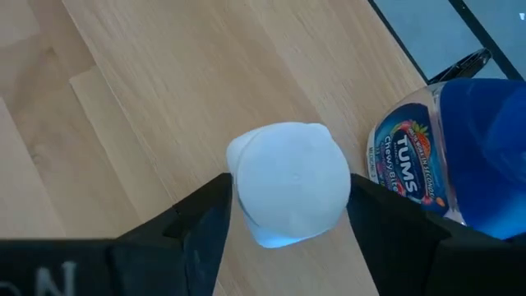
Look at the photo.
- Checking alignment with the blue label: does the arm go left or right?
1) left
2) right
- 2
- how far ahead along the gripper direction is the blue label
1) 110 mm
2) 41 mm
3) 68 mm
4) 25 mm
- 4
